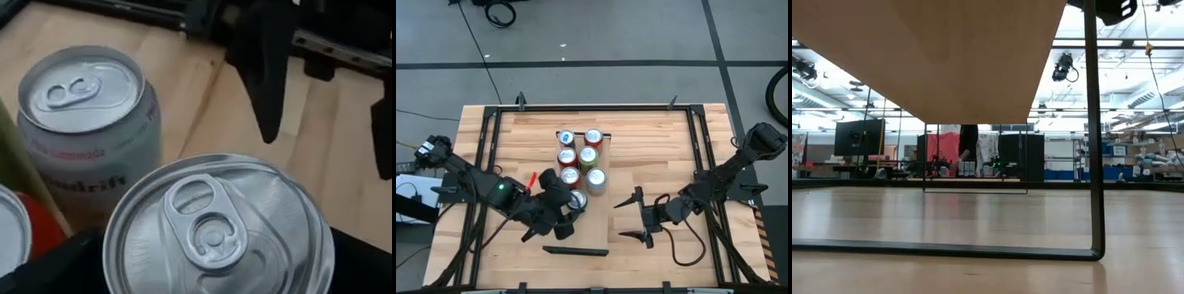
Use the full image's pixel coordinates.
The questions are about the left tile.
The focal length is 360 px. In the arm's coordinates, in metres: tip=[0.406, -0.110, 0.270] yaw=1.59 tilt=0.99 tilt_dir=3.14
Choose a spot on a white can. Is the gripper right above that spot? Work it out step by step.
White can: at (92, 126)
Spot straight below the gripper: (209, 245)
Error right in the picture ≈ -0.043 m
Error up in the picture ≈ 0.052 m
Picture right, in the arm's axes = (cos(yaw), sin(yaw)) = (cos(1.59), sin(1.59)) = (-0.019, 1.000)
Picture up, in the arm's axes = (-sin(yaw), cos(yaw)) = (-1.000, -0.019)
Move = error right × picture right + error up × picture up = -0.043 × (-0.019, 1.000) + 0.052 × (-1.000, -0.019) = (-0.051, -0.044) m
Target = tip + move = (0.406, -0.110) + (-0.051, -0.044) = (0.355, -0.154) m
Distance to move = √((-0.051)² + (-0.044)²) = 0.067 m
Lined up (within 0.02 m)? 0.067 ≥ 0.02, so no
